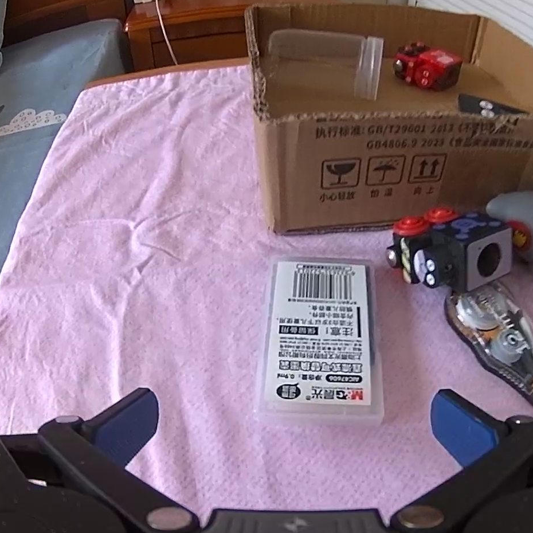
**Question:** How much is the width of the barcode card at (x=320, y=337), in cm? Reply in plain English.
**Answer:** 4.7 centimeters

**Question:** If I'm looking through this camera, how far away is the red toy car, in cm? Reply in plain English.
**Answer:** It's about 32.5 centimeters away.

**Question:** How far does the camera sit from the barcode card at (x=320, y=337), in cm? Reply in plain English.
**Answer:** It's 19.2 centimeters away.

